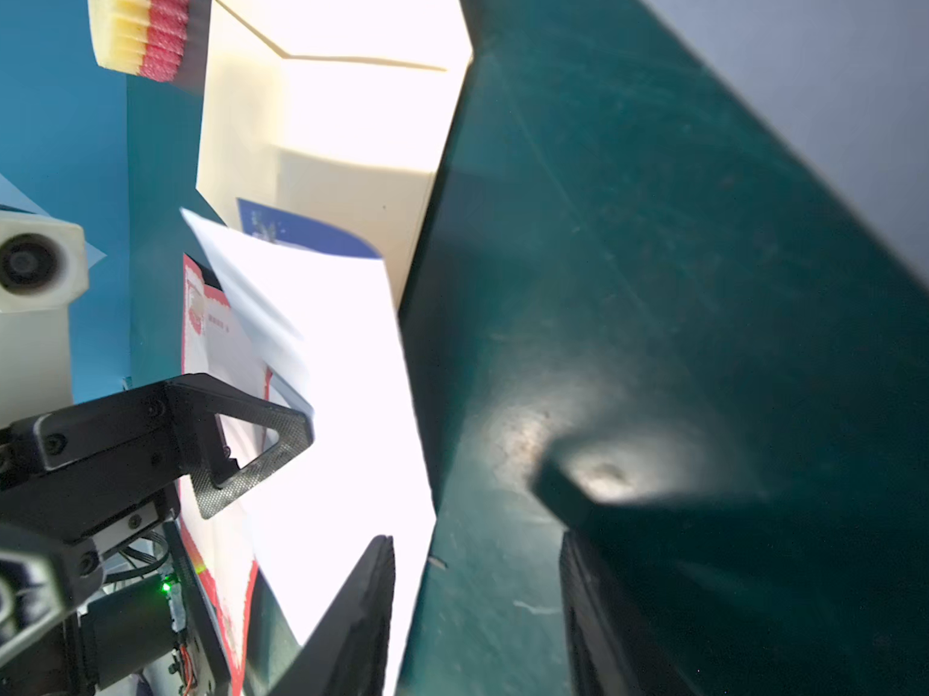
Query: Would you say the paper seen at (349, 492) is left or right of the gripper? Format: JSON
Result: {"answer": "left"}
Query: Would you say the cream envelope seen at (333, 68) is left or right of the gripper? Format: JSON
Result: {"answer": "left"}
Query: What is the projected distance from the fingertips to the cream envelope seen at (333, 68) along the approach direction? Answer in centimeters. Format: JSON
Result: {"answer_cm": 11.0}
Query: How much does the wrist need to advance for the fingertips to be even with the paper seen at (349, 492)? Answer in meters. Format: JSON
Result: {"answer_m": 0.058}
